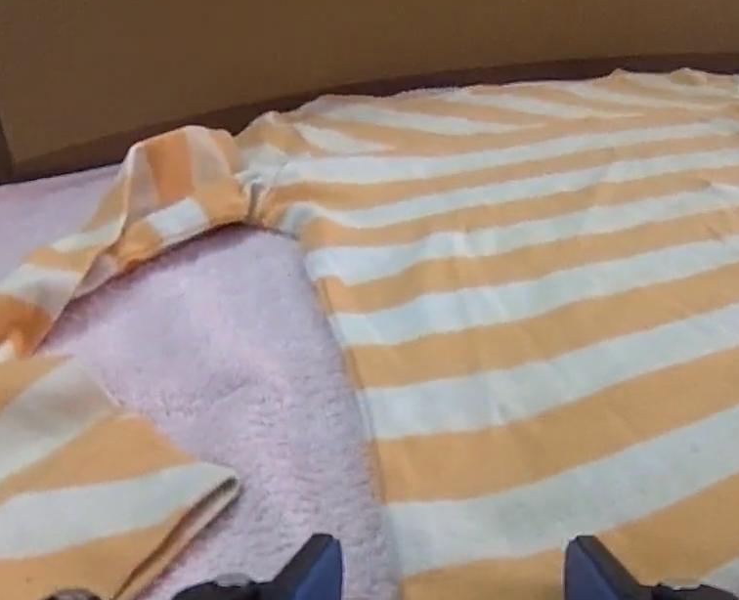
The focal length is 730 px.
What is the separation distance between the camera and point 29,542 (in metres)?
0.19

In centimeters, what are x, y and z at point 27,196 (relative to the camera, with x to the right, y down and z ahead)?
(-23.7, -7.5, 46.4)

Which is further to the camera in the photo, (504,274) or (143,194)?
(143,194)

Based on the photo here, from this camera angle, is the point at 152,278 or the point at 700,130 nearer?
the point at 152,278

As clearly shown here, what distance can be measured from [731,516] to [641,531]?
0.081 ft

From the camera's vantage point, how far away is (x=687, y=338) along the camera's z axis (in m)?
0.23

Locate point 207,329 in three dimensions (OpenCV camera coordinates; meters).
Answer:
(-0.062, 0.011, 0.277)

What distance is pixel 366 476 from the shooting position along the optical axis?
0.20m

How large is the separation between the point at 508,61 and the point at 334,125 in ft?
0.53

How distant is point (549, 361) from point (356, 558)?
9.3cm

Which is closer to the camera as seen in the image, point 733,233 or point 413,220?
point 733,233

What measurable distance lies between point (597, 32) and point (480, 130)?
0.18 metres

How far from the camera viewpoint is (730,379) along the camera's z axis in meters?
0.21

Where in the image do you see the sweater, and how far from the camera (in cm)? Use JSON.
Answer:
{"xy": [681, 351], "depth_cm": 22.2}

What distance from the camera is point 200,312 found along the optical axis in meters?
0.29

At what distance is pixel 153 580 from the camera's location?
0.18m

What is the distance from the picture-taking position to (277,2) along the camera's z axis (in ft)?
1.55

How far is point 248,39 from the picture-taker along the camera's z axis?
18.95 inches
